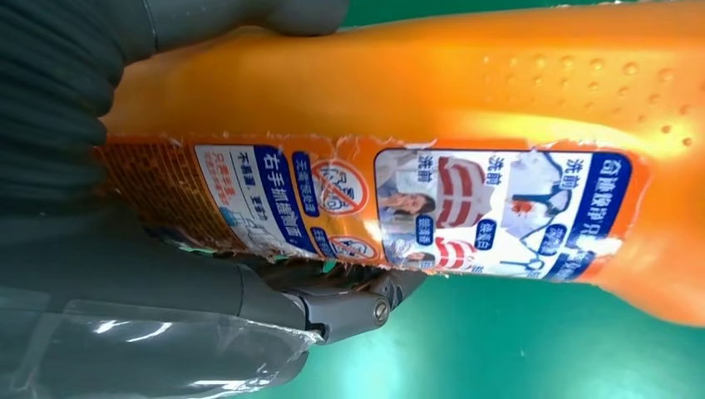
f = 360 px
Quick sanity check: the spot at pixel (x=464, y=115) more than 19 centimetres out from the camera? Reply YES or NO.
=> NO
